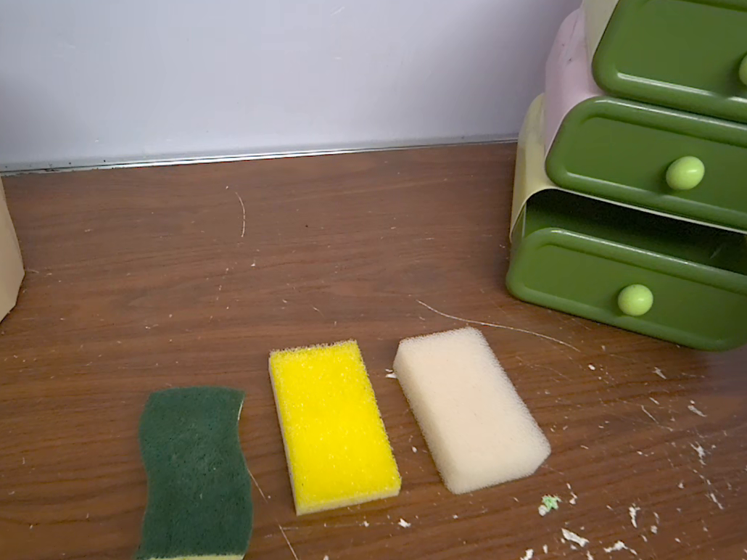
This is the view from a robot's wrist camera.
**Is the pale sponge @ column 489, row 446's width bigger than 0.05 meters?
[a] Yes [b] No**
[a]

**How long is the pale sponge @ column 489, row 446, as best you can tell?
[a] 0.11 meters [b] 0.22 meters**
[a]

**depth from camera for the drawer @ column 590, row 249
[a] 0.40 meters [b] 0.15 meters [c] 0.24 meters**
[a]

